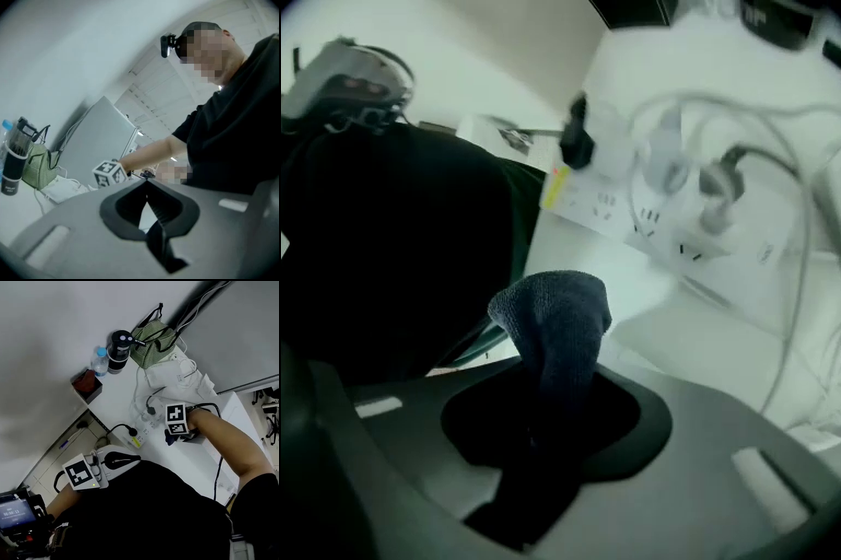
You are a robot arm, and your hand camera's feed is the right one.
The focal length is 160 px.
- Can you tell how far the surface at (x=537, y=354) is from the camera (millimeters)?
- 82 mm
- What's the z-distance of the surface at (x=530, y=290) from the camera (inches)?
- 3.6 in
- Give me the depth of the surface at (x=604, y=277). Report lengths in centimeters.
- 21.8 cm
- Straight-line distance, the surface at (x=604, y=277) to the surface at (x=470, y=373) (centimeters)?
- 18.6 cm
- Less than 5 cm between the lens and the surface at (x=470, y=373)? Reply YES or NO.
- NO
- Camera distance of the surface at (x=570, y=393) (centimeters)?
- 7.0 cm
